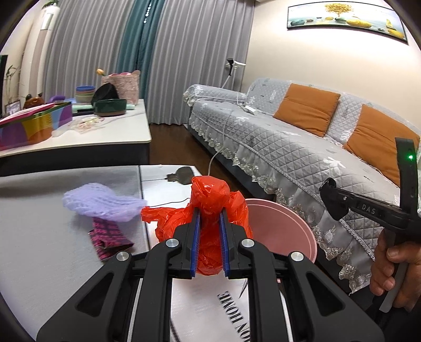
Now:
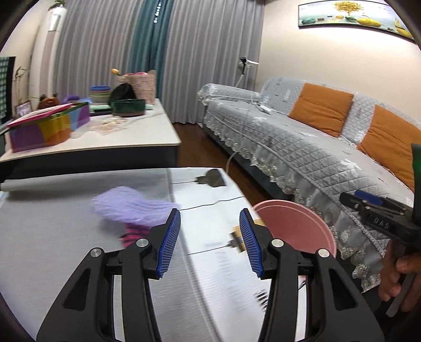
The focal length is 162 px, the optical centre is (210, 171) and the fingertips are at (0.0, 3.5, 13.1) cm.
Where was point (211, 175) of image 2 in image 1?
[182, 173]
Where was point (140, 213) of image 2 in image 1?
[107, 208]
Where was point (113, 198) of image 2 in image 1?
[84, 193]
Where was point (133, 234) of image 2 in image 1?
[99, 228]
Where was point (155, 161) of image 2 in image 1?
[129, 158]
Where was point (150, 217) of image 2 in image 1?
[114, 212]
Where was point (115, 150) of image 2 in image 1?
[91, 148]
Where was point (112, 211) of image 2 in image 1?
[80, 204]
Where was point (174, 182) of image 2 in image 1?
[144, 179]
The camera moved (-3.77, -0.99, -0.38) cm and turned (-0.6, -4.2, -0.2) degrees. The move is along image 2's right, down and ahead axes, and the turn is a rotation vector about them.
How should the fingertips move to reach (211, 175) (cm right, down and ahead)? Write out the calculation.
In image 1: (182, 173)
Lens distortion: small
Corrected for the turn = (182, 173) rotated by (0.6, 4.2, 0.2) degrees = (194, 171)
Disparity in x = 194 - 211 = -17 px
Pixels from centre = 194 - 210 = -16 px
Depth = (focal length * move right - pixels from centre * move ahead) / disparity = (162 * (-3.77) - (-16) * (-0.38)) / (-17) = (-610.74 - 6.08) / (-17) = -616.82 / (-17) = 36.3 cm
Right of the camera = (x - centre x) * depth / focal length = (211 - 210) * 36.3 / 162 = 0.2 cm
Down from the camera = (y - centre y) * depth / focal length = (175 - 171) * 36.3 / 162 = 0.9 cm
Offset = (right, down, depth) - fingertips = (0.2, 0.9, 36.3) - (0.0, 3.5, 13.1) = (0.2, -2.6, 23.2) cm
Between the fingers? no
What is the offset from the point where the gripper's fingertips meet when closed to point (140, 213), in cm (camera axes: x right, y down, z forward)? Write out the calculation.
In image 1: (107, 208)
Lens distortion: too large to triangulate
Depth by eye: about 22.3 cm
Right of the camera: about -10.5 cm
Down from the camera: about 6.3 cm
Offset = (right, down, depth) - fingertips = (-10.5, 6.3, 22.3) - (0.0, 3.5, 13.1) = (-10.5, 2.8, 9.2) cm
Between the fingers? no
